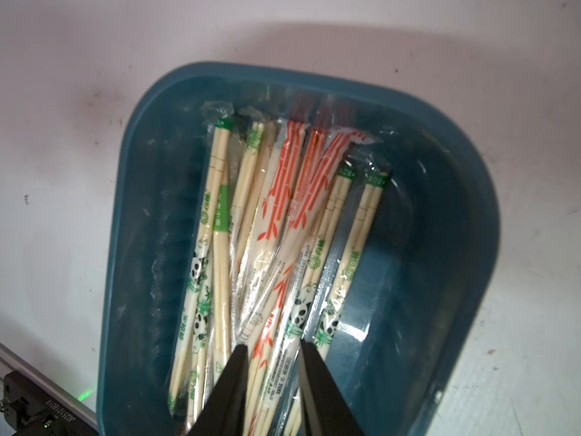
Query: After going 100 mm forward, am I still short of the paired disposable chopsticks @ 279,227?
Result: No.
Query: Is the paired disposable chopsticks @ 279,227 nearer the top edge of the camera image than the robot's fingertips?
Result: Yes.
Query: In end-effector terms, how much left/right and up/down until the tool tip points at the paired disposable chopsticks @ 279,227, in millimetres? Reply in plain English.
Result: 2 mm left and 13 mm up in the gripper's own frame.
